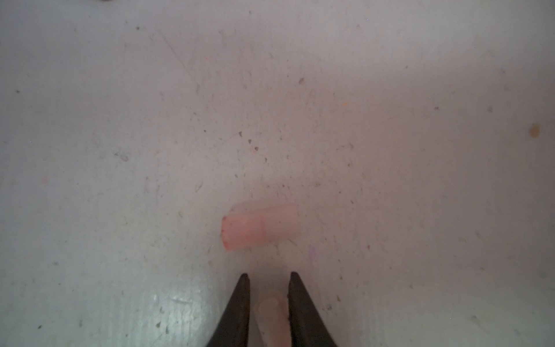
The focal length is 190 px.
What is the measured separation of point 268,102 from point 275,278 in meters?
0.086

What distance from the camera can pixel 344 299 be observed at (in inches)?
3.89

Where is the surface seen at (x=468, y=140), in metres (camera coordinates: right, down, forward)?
(0.111, -0.017, 0.106)

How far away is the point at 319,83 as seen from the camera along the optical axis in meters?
0.107

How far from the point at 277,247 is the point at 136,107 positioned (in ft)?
0.332

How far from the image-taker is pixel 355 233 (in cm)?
10.1

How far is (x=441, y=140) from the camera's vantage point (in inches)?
4.17

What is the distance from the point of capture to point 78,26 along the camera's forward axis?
0.106 m

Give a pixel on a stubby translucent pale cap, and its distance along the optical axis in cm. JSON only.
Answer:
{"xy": [270, 315], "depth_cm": 9.7}

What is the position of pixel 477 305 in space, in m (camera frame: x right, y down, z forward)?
(0.109, 0.064, 0.100)

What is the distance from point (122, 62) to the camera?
4.13 inches

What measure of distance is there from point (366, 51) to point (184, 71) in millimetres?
101

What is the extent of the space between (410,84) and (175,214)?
14.4 cm

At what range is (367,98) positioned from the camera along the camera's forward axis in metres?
0.107

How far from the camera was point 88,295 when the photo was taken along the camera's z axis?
9.6 centimetres
